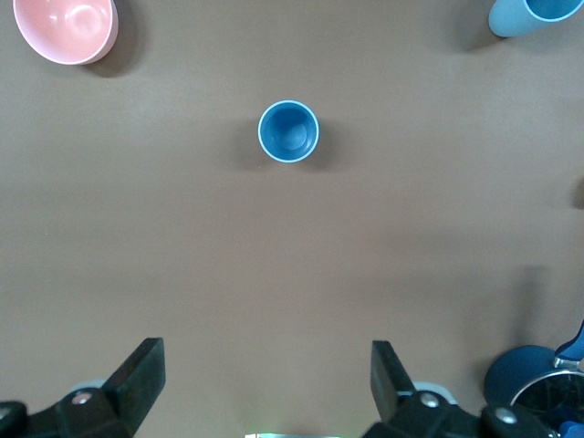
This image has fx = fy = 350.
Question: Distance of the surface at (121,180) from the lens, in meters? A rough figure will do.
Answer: 0.58 meters.

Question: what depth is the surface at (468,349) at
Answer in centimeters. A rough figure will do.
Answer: 63 centimeters.

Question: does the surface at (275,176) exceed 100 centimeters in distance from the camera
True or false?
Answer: False.

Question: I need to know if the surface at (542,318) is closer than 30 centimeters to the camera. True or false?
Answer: False.

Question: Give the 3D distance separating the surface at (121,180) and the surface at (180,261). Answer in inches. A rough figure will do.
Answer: 7 inches.

